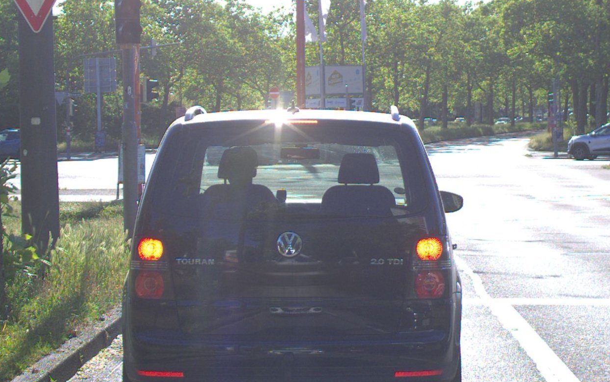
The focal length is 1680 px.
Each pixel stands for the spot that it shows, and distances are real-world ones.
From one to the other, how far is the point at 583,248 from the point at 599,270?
3.53 metres

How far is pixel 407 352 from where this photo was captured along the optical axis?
7.99 m

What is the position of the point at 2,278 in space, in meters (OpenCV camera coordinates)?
(-2.26, 0.65, 12.63)

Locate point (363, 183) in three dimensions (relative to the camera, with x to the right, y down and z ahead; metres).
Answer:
(0.28, -0.03, 8.11)

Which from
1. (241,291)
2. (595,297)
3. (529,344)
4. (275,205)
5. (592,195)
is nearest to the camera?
(241,291)

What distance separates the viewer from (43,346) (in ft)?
34.6

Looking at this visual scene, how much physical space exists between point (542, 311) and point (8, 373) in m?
5.85

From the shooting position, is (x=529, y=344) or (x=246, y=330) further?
(x=529, y=344)

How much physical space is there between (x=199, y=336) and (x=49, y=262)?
16.4 ft

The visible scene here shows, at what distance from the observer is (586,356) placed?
11.5 meters

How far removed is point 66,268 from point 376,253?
19.4 ft

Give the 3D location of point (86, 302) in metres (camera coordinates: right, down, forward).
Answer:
(-1.70, 0.86, 13.17)

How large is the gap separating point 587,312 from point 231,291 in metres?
6.75

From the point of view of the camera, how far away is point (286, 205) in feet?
32.1

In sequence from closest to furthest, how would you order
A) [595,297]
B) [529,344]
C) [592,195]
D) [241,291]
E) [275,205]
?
[241,291] → [275,205] → [529,344] → [595,297] → [592,195]

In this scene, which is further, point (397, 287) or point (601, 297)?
point (601, 297)

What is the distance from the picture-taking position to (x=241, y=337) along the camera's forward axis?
798 centimetres

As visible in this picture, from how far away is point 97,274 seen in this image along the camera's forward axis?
13.7m

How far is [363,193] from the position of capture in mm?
8061

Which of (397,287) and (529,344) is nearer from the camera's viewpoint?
(397,287)

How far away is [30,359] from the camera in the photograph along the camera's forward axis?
1023cm

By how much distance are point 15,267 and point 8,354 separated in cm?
248

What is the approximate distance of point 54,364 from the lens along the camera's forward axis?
10.2m
